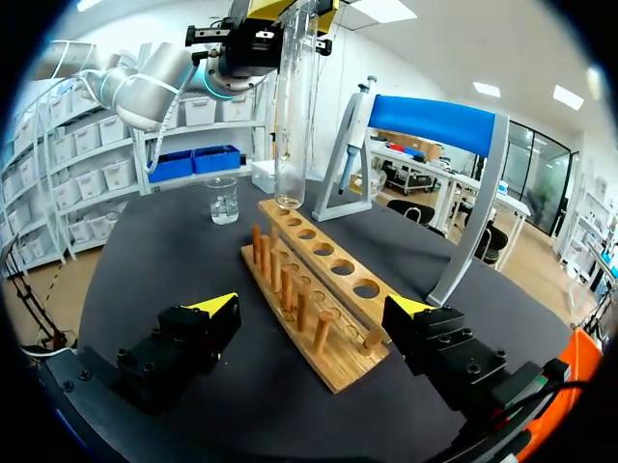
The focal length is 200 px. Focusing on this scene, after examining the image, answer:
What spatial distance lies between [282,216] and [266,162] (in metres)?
0.409

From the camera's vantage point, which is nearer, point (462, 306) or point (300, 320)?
point (300, 320)

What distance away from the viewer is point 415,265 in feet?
1.013

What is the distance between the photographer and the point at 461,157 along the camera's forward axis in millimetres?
4315

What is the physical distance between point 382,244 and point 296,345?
250 mm

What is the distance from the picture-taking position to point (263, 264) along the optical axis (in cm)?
23.6

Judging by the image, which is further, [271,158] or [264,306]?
[271,158]

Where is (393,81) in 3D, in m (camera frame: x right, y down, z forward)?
(1.472, -2.640, 2.838)

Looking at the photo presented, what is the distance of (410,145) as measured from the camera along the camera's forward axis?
2754 mm

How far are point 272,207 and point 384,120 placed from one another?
233 millimetres

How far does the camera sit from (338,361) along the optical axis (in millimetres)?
156

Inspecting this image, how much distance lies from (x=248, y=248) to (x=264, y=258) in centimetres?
8.1

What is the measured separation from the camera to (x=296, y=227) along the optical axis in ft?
0.738

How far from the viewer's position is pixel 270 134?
1.642m

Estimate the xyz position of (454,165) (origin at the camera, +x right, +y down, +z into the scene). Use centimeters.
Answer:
(397.5, -168.8, 456.0)

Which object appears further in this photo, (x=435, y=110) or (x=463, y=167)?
(x=463, y=167)

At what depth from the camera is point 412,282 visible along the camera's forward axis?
0.275m
